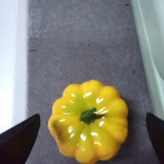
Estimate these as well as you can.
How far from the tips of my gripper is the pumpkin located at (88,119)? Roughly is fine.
1 cm
